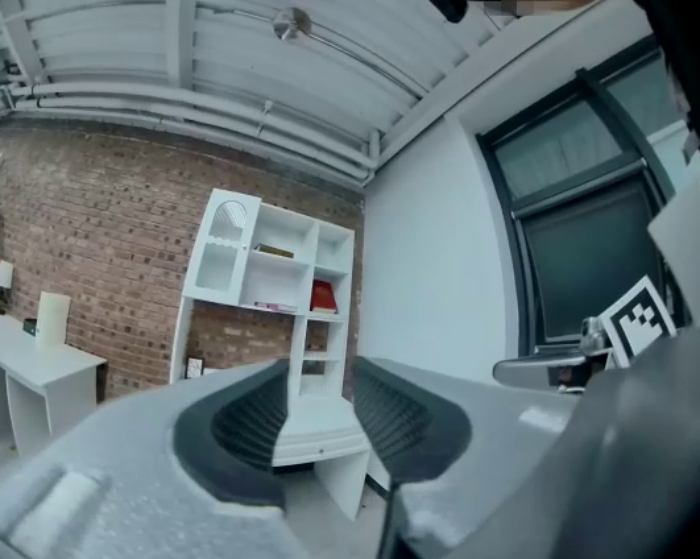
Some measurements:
Query: Please tell me the depth of the cabinet door at pixel <226, 249> as seen from the camera. No need to be exact. Use a full sentence.
Result: The estimated depth of the cabinet door at pixel <226, 249> from the camera is 96 cm.
Query: Estimate how far from the lens point <468, 228> is. No need to be exact. Tell me briefly.
Result: The picture puts point <468, 228> at a depth of 103 cm.
Query: Tell me if point <289, 223> is nearer to the camera than 200 cm.
Result: Yes
Query: Give the depth of point <240, 120> relative to the camera. No need to be exact. Use a full sentence.
Result: Relative to the camera, point <240, 120> sits at a depth of 108 cm.
